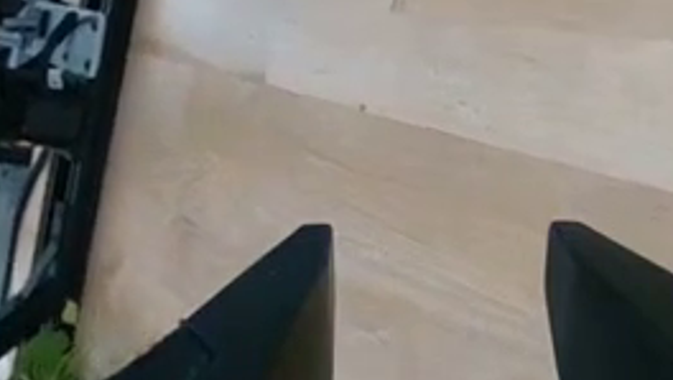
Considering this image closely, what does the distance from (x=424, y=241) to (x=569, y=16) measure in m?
0.110

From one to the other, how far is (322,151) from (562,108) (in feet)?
0.487

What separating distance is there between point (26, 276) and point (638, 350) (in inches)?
27.88

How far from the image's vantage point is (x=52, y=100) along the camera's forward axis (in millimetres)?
614

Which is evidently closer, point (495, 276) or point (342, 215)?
point (495, 276)

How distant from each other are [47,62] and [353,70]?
0.350 metres

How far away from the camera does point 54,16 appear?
72.0cm

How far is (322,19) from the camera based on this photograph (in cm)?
42.1

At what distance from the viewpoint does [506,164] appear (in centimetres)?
31.3

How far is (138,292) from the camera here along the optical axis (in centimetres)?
57.3

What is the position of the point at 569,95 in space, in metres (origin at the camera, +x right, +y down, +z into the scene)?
(0.083, -0.034, 0.290)

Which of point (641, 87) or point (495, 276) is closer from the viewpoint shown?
point (641, 87)

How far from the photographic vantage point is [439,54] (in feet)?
1.139

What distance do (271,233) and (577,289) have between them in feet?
1.177

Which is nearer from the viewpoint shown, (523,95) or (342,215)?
(523,95)

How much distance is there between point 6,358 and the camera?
2.084 feet

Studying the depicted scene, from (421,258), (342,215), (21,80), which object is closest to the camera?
(421,258)

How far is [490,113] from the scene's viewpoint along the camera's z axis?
320 millimetres

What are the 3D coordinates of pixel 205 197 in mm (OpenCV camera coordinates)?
(-80, 4, 509)

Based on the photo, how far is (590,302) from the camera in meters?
0.086

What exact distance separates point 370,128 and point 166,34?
25.3 cm

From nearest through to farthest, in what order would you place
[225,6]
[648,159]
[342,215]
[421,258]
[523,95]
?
[648,159]
[523,95]
[421,258]
[342,215]
[225,6]

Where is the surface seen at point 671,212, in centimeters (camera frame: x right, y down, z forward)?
(10.4, 0.7, 25.6)
